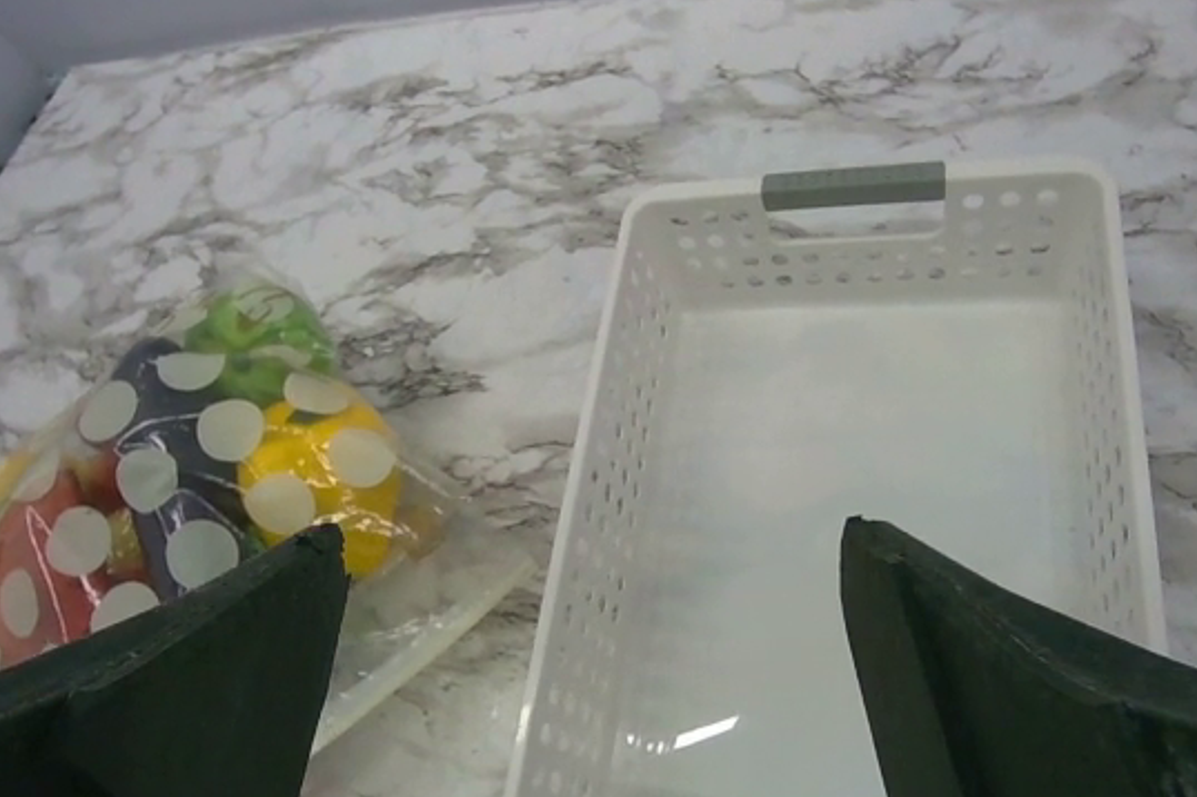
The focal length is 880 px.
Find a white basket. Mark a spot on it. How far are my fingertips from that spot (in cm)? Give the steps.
Where the fingertips would meet: at (595, 546), depth: about 14.9 cm
White basket: at (931, 381), depth: about 41.8 cm
Forward = object depth - fingertip depth = 41.8 - 14.9 = 26.9 cm
Right of the fingertips: about 15.0 cm
Down from the fingertips: about -4.3 cm
Total distance = sqrt(forward^2 + right^2 + down^2) = sqrt(26.9^2 + 15.0^2 + (-4.3)^2) = 31.1 cm
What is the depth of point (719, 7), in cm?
59.3
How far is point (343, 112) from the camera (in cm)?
65.9
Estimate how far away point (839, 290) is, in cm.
44.2
